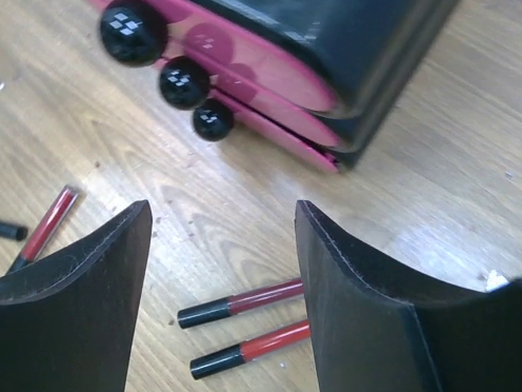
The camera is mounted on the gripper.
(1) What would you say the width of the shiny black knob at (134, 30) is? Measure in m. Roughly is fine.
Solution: 0.03
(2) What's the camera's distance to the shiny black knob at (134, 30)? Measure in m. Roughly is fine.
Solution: 0.17
